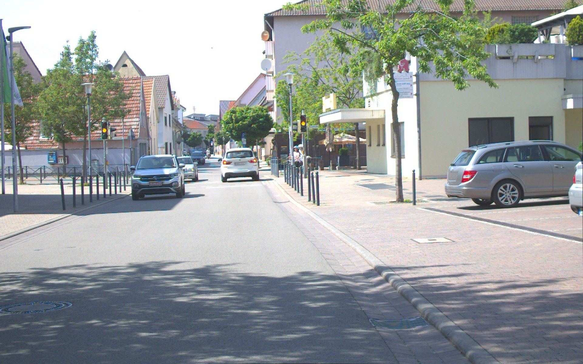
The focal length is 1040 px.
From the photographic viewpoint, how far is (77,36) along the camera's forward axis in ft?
175

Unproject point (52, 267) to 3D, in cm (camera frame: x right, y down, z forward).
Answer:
(-303, 113, 1330)

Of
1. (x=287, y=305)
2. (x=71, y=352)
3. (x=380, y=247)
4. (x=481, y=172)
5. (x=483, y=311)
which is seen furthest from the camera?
(x=481, y=172)

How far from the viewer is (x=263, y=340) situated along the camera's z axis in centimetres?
817

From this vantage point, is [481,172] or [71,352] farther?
[481,172]

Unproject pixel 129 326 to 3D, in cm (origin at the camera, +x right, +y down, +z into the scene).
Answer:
(-135, 124, 874)

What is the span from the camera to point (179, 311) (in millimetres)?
9529

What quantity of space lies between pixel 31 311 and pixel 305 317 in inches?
100

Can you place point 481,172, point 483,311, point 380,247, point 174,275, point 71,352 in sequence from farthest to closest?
point 481,172 → point 380,247 → point 174,275 → point 483,311 → point 71,352

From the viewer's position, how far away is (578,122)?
43.0m

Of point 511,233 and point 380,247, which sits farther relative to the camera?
point 511,233

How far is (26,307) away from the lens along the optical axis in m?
10.0

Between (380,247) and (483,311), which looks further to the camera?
(380,247)

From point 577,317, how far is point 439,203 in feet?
54.7

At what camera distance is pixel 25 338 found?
833cm

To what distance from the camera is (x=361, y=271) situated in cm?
1273

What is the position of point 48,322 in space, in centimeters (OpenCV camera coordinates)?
(-210, 125, 905)

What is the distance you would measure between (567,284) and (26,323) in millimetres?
5301

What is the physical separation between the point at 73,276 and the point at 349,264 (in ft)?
11.4

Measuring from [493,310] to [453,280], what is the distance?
1.81 m

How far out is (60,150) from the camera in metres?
76.7

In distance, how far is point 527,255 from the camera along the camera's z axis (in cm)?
1302

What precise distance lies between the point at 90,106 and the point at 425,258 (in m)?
41.7
